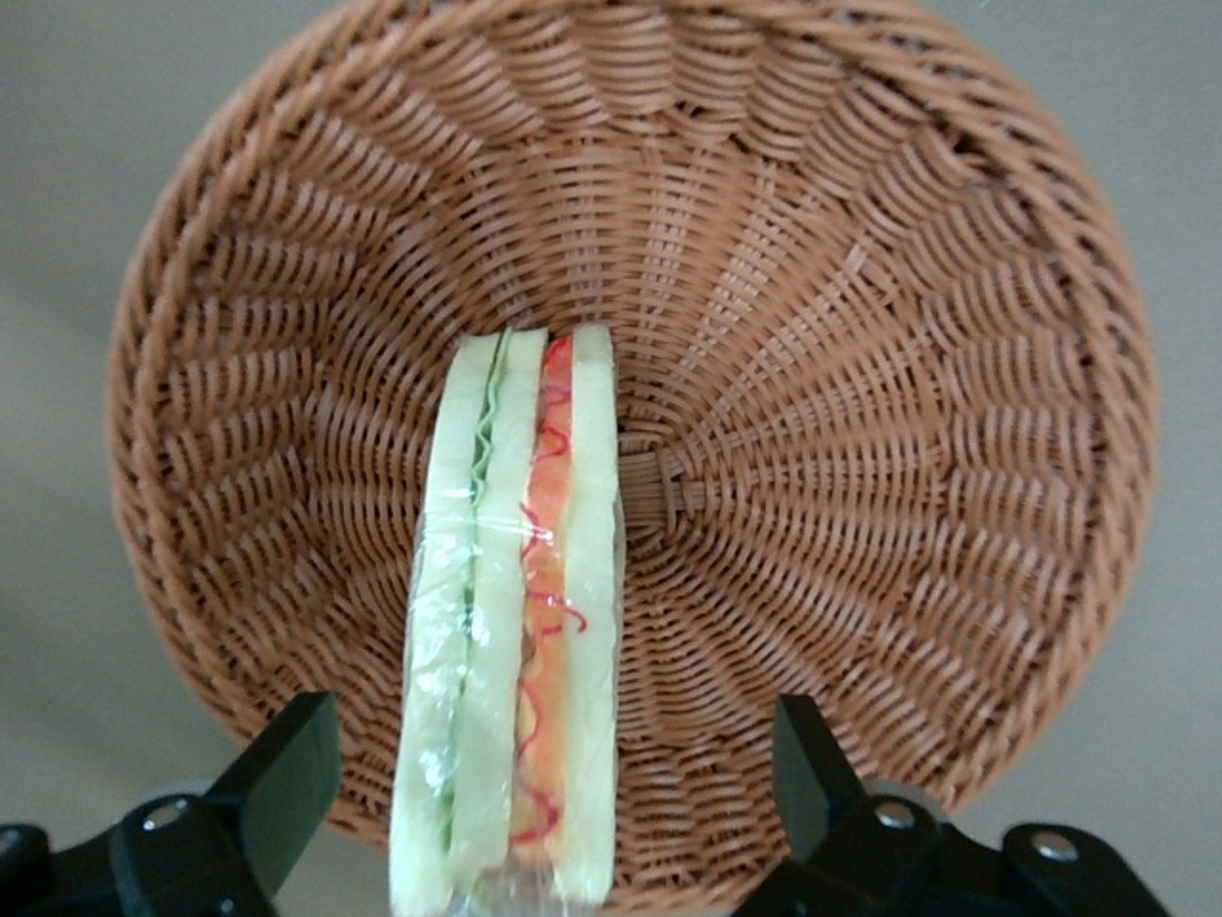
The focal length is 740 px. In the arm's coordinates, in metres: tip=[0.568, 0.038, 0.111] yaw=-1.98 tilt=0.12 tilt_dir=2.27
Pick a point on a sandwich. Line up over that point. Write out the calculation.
Sandwich: pixel (512, 631)
Spot straight below the gripper: (564, 688)
Gap right in the picture ≈ -0.013 m
Gap up in the picture ≈ 0.012 m
Picture right, in the arm's axes = (cos(yaw), sin(yaw)) = (cos(-1.98), sin(-1.98)) = (-0.398, -0.917)
Picture up, in the arm's axes = (-sin(yaw), cos(yaw)) = (0.917, -0.398)
Move = gap right × picture right + gap up × picture up = -0.013 × (-0.398, -0.917) + 0.012 × (0.917, -0.398) = (0.016, 0.007) m
Target = tip + move = (0.568, 0.038) + (0.016, 0.007) = (0.584, 0.045) m
Length of the move = √(0.016² + 0.007²) = 0.017 m
Lined up before moving (within 0.02 m)? 0.017 < 0.02, so yes
